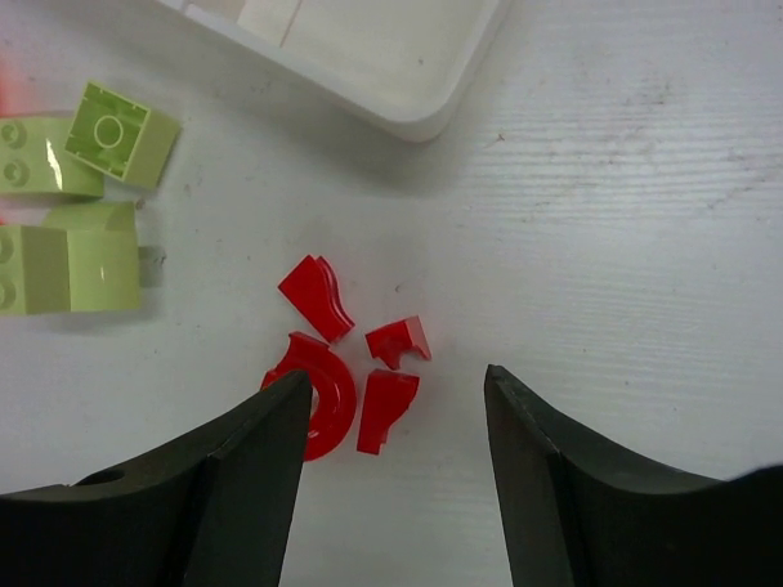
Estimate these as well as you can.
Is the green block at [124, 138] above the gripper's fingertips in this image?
yes
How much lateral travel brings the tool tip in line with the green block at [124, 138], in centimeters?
left by 11.1
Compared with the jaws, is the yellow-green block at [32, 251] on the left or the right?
left
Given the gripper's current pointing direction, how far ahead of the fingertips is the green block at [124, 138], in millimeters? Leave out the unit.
104
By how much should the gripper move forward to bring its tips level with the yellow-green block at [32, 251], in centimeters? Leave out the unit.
5.0
